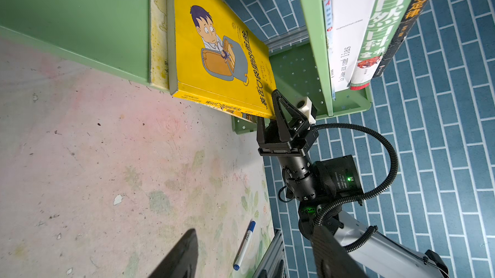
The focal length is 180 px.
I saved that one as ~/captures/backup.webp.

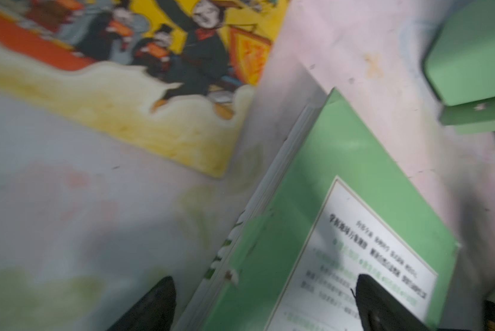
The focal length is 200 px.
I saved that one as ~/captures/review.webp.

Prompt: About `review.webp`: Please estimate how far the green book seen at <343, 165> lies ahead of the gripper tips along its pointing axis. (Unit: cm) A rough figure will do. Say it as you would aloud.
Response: three centimetres

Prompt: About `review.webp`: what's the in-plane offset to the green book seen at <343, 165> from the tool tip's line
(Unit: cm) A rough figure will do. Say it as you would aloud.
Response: four centimetres right / four centimetres up

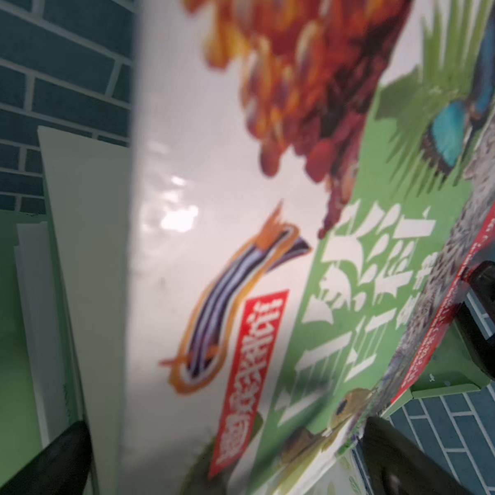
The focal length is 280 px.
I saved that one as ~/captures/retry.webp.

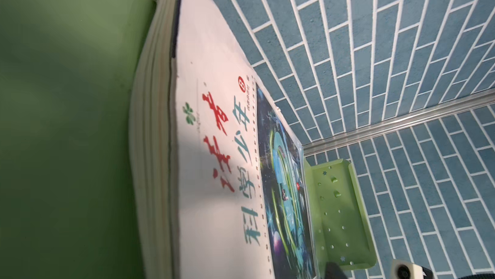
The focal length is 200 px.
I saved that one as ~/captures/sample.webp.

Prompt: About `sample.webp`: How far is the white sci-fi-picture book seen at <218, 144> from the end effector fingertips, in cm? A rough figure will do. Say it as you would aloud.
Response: six centimetres

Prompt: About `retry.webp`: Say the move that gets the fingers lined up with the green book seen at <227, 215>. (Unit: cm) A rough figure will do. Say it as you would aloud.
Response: zero centimetres right / seven centimetres up

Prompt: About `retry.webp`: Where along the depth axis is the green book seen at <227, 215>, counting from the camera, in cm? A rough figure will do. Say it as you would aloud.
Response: five centimetres

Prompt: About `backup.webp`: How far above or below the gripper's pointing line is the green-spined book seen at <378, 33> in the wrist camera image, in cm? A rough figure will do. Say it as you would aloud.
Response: eight centimetres up

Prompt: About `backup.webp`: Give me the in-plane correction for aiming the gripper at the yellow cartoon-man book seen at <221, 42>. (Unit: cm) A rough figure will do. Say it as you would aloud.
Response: four centimetres left / seven centimetres up

